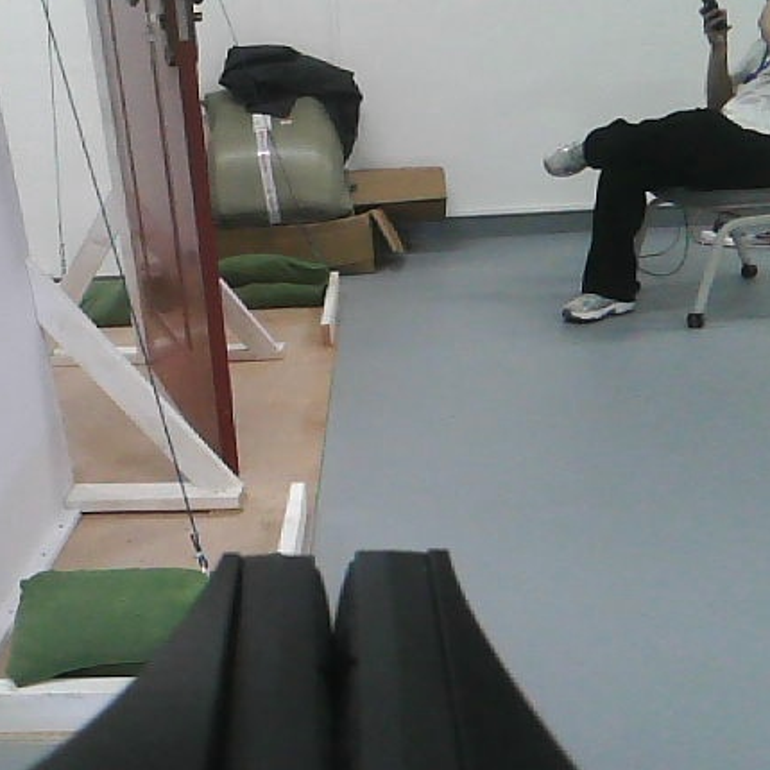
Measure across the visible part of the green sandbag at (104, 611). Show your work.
True span ≈ 16.2 cm
Endpoints: (103, 571), (108, 674)
Span in pixels = √((108 − 103)² + (674 − 571)²) = 103 px
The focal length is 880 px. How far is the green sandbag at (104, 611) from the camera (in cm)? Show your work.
Distance from the camera = focal length × true span ÷ span in pixels = 880 × 16.2 ÷ 103 = 138.4 cm
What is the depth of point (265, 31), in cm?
395.8
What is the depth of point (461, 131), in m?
4.09
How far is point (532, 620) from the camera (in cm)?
155.6
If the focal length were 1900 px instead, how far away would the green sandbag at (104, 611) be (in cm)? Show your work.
Distance from the camera = focal length × true span ÷ span in pixels = 1900 × 16.2 ÷ 103 = 298.8 cm
